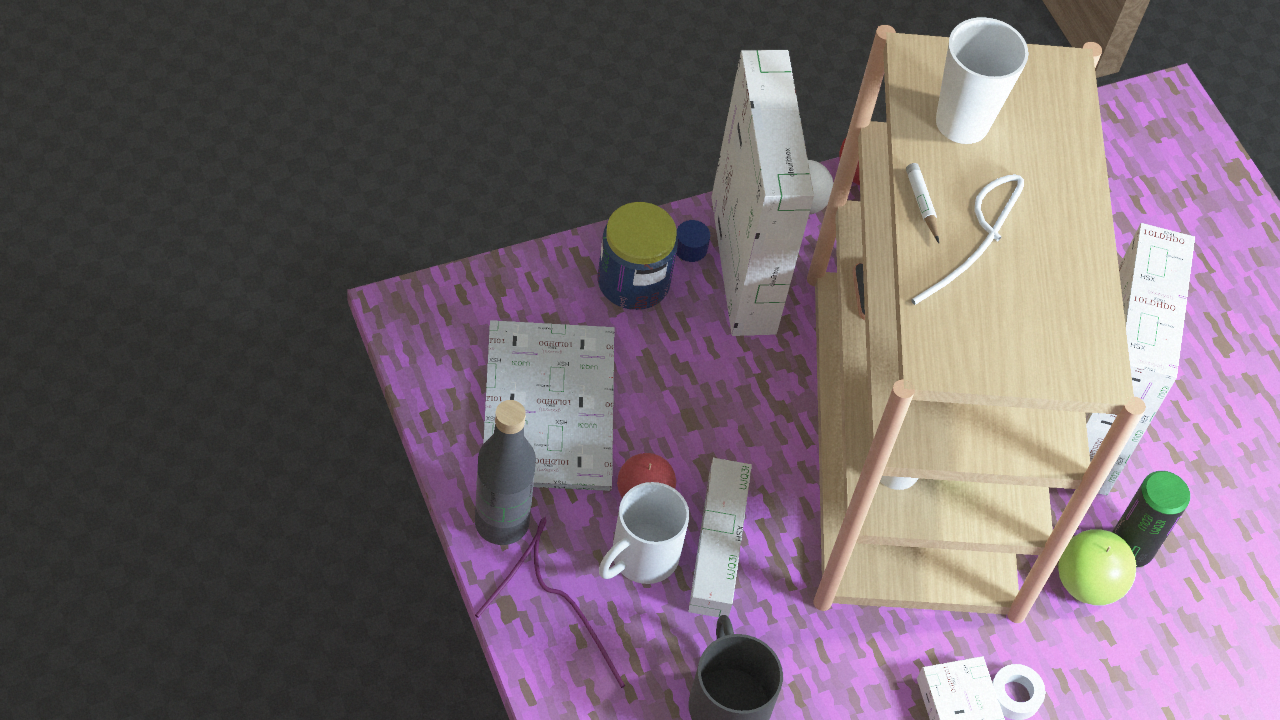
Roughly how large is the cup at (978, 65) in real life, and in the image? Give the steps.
Physical span ≈ 12.2 cm
Edges: (941, 132), (1003, 22)
Span in the image = sqrt((1003 - 941)^2 + (132 - 22)^2) = 126 px
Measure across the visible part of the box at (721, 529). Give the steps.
Physical span ≈ 17.9 cm
Edges: (709, 615), (732, 461)
Span in the image = sqrt((732 - 709)^2 + (615 - 461)^2) = 156 px
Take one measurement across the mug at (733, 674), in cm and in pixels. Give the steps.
Physical span ≈ 8.8 cm
Edges: (698, 664), (780, 687)
Span in the image = sqrt((780 - 698)^2 + (687 - 664)^2) = 85 px
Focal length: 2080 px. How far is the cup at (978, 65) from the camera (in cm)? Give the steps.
Depth = focal length * physical span / span in the image = 2080 * 12.2 / 126 = 201.4 cm
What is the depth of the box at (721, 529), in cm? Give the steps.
Depth = focal length * physical span / span in the image = 2080 * 17.9 / 156 = 238.7 cm
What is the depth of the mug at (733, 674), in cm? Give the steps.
Depth = focal length * physical span / span in the image = 2080 * 8.8 / 85 = 215.3 cm
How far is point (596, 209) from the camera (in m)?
3.316
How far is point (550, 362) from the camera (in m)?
2.383
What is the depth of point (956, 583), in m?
2.271
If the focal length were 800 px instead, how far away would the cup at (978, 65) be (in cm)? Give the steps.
Depth = focal length * physical span / span in the image = 800 * 12.2 / 126 = 77.5 cm
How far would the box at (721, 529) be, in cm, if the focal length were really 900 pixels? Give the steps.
Depth = focal length * physical span / span in the image = 900 * 17.9 / 156 = 103.3 cm
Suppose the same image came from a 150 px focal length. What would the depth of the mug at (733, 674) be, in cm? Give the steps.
Depth = focal length * physical span / span in the image = 150 * 8.8 / 85 = 15.5 cm
